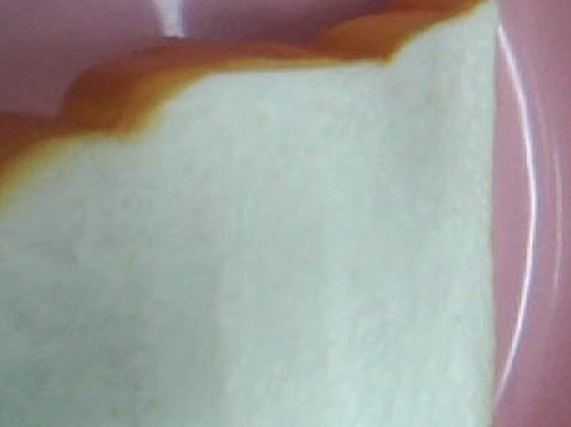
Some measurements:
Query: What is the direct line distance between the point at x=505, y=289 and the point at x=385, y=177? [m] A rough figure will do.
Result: About 0.09 m
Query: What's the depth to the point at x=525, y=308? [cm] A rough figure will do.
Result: About 22 cm
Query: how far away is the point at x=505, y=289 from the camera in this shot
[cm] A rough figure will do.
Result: About 22 cm
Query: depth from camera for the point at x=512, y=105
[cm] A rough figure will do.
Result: About 20 cm
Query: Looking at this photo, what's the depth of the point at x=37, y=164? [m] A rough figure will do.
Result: About 0.10 m
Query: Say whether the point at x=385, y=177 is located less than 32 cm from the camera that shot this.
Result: Yes
